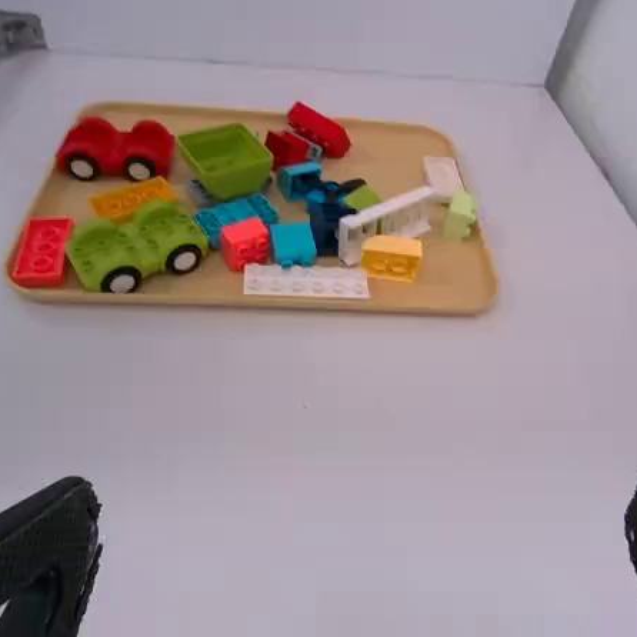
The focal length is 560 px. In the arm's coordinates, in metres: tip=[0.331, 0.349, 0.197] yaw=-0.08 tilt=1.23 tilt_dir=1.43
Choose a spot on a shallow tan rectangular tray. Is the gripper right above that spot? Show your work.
Shallow tan rectangular tray: at (440, 287)
Spot straight below the gripper: below the image
Error right in the image ≈ 0.096 m
Error up in the image ≈ 0.291 m
Image right, in the arm's axes = (cos(yaw), sin(yaw)) = (cos(-0.08), sin(-0.08)) = (0.997, -0.080)
Image up, in the arm's axes = (-sin(yaw), cos(yaw)) = (0.080, 0.997)
Move = error right × image right + error up × image up = 0.096 × (0.997, -0.080) + 0.291 × (0.080, 0.997) = (0.119, 0.282) m
Goal = tip + move = (0.331, 0.349) + (0.119, 0.282) = (0.450, 0.631) m
Length of the move = √(0.119² + 0.282²) = 0.306 m
Lined up (within 0.02 m)? 0.306 ≥ 0.02, so no
